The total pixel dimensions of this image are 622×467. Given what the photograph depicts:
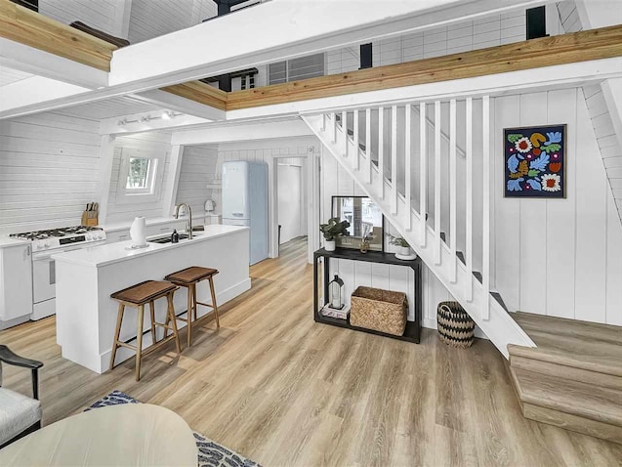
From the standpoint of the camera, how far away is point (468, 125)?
2404 millimetres

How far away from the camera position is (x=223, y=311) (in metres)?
3.96

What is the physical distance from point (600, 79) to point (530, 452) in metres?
2.20

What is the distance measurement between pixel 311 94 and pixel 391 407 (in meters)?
2.50

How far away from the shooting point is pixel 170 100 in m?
2.62

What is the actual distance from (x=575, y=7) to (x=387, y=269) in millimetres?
2560

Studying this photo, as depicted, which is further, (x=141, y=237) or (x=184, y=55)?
(x=141, y=237)

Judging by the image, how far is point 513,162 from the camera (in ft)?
9.75

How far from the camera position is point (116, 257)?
275cm

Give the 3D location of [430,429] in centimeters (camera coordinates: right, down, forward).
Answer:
(74, 121, 205)

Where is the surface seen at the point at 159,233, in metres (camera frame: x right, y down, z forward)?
(-2.47, -0.01, 5.41)

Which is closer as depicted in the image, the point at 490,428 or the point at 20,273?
the point at 490,428

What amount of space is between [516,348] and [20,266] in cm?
463

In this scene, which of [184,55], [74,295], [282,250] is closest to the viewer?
[184,55]

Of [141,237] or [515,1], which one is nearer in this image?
[515,1]

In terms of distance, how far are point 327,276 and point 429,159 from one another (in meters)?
1.69

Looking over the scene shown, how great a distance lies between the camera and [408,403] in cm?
228

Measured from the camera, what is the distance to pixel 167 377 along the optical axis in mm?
2592

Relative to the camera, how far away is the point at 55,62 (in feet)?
5.93

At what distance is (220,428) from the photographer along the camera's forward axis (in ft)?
6.75

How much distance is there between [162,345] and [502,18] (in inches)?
169

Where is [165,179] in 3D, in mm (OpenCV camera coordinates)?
(-2507, -935, 5722)

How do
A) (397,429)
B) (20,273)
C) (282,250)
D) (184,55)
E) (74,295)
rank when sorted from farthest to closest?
1. (282,250)
2. (20,273)
3. (74,295)
4. (397,429)
5. (184,55)
